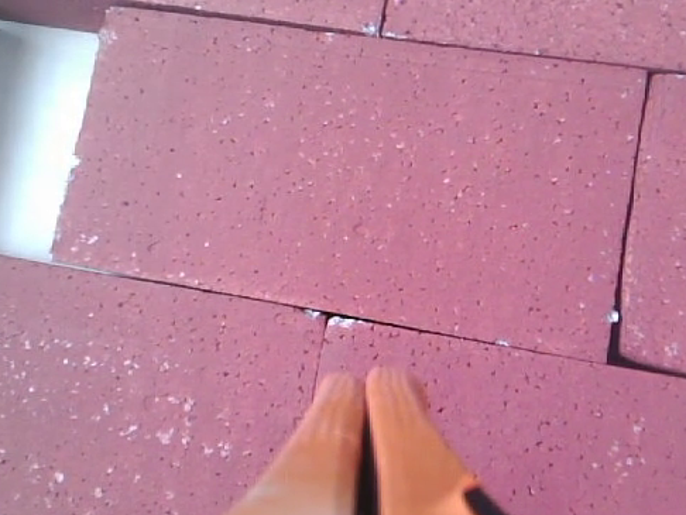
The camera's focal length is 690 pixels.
What is the Euclidean distance between the point at [603, 353] and the middle-row brick seen at [362, 184]? No need to be exact.

They're about 12 centimetres apart.

Distance from the point at [151, 243] to the point at [164, 380]? No need to be exact.

About 6 centimetres.

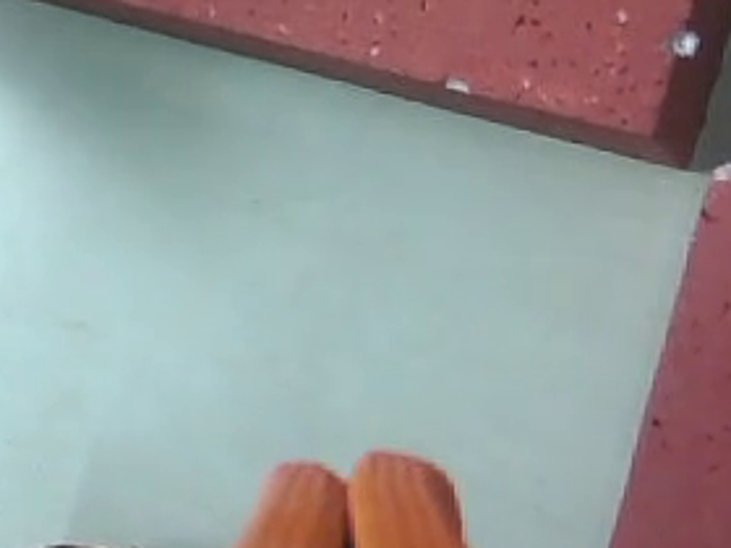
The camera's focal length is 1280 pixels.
What is the Euclidean distance between the point at [565, 411] and the bare table seen at [181, 293]? No need to be exact.

They're about 10 centimetres apart.

Distance from the point at [573, 413] to the point at [251, 361]? No need to be exact.

About 8 centimetres.

